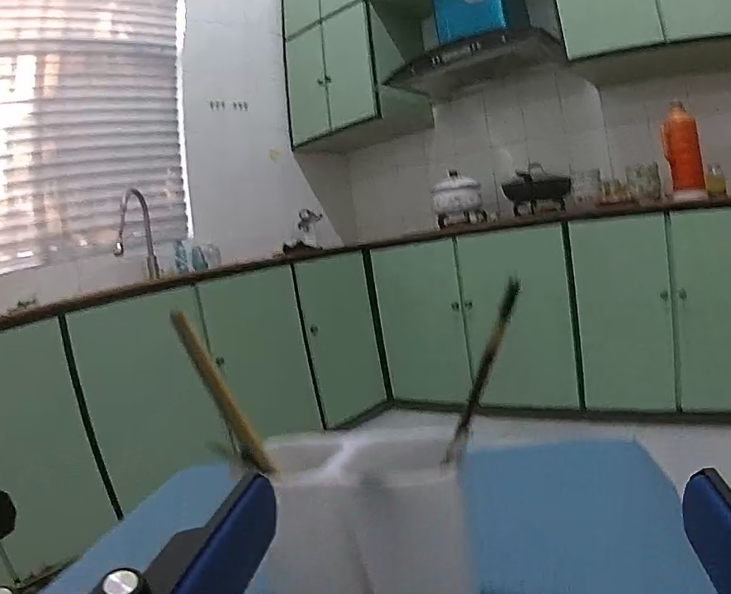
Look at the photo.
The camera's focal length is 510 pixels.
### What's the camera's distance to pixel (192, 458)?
157cm

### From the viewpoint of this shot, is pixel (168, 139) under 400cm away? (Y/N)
Y

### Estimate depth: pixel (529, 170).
189cm

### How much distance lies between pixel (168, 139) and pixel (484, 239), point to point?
149cm

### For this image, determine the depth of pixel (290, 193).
267cm

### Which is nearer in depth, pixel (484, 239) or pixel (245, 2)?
pixel (484, 239)

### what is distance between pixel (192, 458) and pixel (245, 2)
232cm

